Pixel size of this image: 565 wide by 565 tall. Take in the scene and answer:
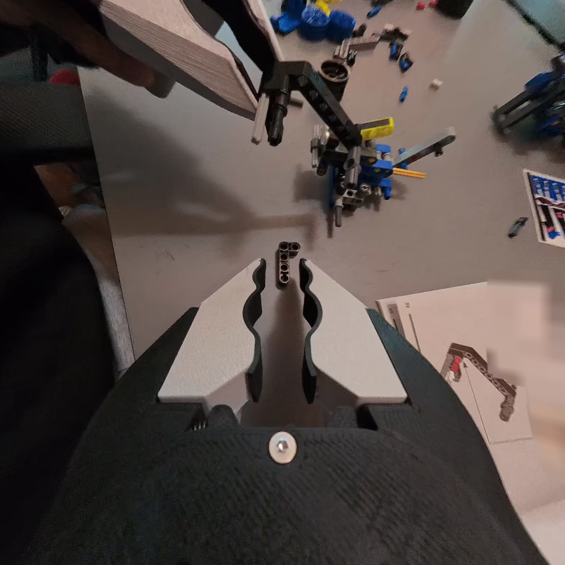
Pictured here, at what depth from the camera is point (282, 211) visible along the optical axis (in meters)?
0.19

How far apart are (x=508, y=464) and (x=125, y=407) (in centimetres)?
20.3

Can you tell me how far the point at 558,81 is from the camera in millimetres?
210

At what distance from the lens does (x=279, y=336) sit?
154mm

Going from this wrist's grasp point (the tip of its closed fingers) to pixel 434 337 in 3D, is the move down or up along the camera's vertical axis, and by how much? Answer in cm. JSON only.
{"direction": "down", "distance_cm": 5.1}

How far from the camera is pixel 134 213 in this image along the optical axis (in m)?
0.17

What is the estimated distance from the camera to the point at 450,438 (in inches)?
2.16

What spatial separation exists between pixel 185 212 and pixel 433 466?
0.19m

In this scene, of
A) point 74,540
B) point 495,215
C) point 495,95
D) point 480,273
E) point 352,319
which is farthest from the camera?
point 495,95

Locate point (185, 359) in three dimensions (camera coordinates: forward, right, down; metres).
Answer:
(0.073, -0.030, 0.024)

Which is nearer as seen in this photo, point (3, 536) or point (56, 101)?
point (3, 536)

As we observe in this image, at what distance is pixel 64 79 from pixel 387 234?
129.3cm

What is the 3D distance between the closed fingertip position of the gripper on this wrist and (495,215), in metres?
0.20

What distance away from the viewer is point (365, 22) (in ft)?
0.95

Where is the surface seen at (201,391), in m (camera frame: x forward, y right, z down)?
(0.064, -0.022, 0.029)

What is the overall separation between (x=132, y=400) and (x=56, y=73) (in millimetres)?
1419

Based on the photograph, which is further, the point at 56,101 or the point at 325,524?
the point at 56,101

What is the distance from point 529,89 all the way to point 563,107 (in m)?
0.04

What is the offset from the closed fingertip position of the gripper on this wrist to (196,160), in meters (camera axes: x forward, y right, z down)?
(0.039, -0.069, -0.084)

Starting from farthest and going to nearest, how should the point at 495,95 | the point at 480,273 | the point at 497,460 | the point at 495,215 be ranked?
the point at 495,95, the point at 495,215, the point at 480,273, the point at 497,460

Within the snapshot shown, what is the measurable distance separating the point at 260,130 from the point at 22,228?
0.18m

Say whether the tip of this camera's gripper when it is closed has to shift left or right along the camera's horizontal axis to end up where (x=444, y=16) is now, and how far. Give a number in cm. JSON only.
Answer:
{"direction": "right", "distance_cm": 21.9}

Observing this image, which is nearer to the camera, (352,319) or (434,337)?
(352,319)

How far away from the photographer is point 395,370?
0.229 feet

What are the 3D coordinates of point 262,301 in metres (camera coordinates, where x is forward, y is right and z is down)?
(0.161, -0.014, 0.013)

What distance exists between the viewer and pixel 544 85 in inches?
8.54

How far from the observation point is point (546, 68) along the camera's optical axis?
1.007 ft
